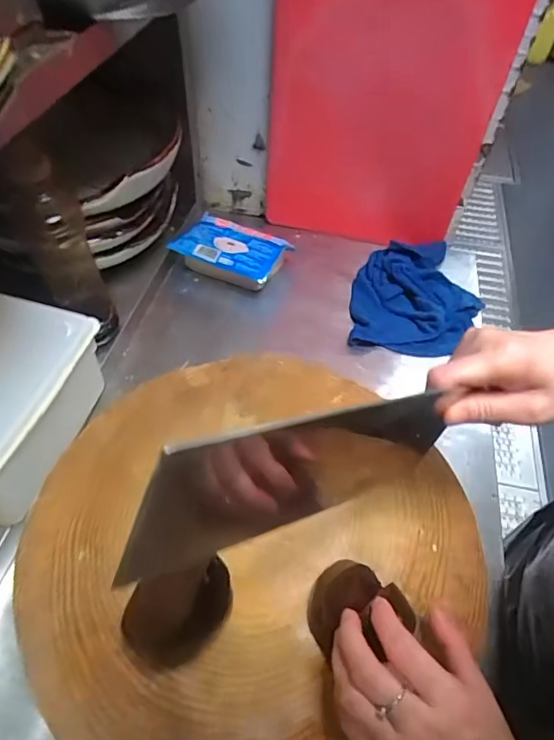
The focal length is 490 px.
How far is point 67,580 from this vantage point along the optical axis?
0.358 m

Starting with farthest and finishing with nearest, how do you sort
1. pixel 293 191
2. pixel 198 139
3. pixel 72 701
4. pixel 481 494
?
pixel 293 191, pixel 198 139, pixel 481 494, pixel 72 701

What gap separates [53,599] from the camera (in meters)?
0.352

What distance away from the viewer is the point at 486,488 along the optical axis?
54.9cm

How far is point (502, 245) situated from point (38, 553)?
1974 mm

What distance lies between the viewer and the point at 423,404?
0.301 m

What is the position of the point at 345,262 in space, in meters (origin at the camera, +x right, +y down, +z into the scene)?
(0.107, -0.168, 0.769)

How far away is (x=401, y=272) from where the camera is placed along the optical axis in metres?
0.721

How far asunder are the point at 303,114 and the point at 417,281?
0.455m

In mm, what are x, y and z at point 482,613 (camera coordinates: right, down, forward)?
(158, 187, 371)

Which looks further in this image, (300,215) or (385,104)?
(300,215)

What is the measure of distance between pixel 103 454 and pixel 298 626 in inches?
8.59

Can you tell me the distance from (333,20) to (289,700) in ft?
2.573

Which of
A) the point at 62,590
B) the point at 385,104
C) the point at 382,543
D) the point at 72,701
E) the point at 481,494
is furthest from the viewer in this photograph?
the point at 385,104

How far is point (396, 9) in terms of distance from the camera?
62.5cm

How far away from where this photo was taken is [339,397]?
489 millimetres

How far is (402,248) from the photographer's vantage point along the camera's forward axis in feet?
2.458

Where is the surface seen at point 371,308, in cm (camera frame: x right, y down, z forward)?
(13.6, -8.8, 70.1)

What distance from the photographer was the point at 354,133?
0.999 metres

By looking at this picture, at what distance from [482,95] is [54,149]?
715 millimetres

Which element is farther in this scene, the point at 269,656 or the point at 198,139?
the point at 198,139

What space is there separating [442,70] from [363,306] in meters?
0.408
